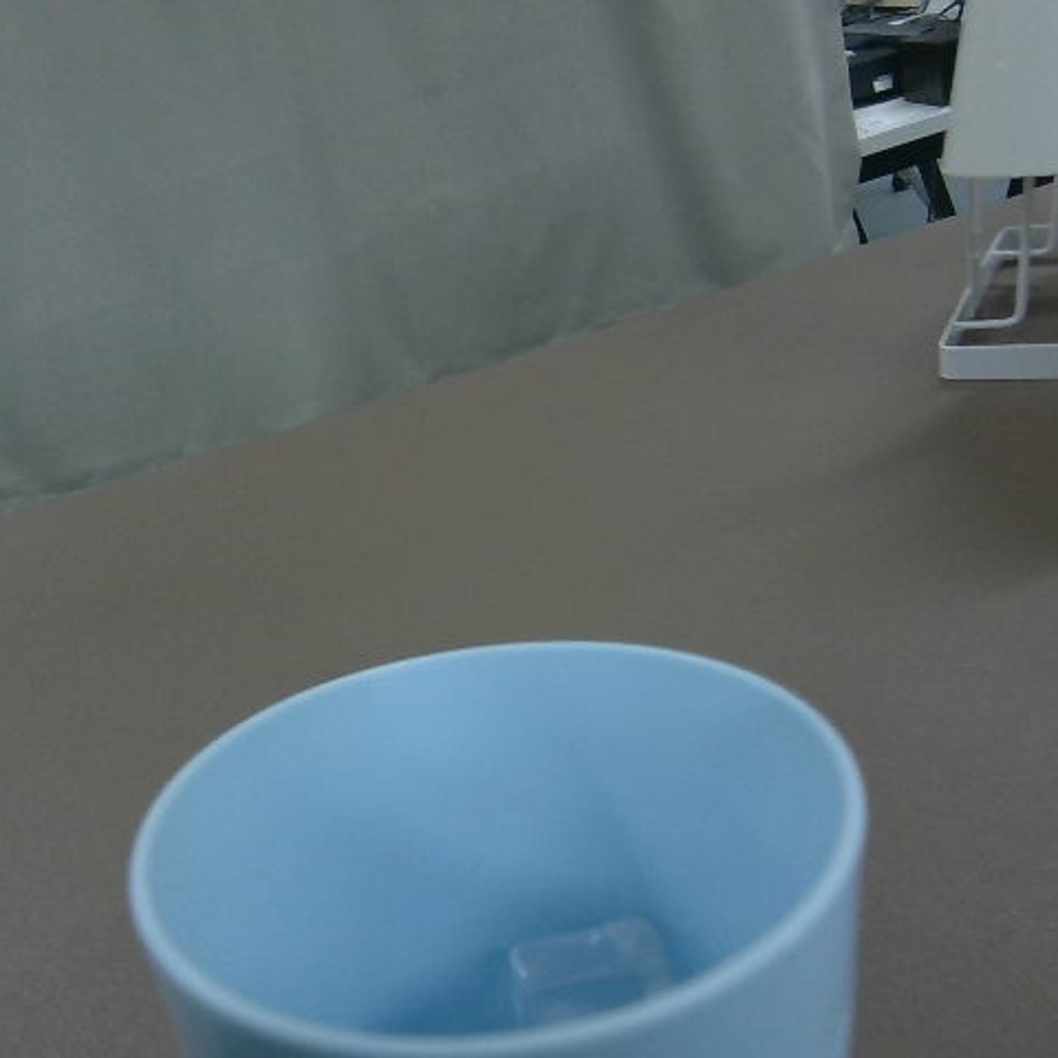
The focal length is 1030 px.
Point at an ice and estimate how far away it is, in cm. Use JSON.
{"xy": [611, 964], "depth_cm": 17.5}
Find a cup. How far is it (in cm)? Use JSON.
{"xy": [514, 849], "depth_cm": 18.0}
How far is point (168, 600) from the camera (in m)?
0.452
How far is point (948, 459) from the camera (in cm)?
36.2
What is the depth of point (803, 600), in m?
0.317
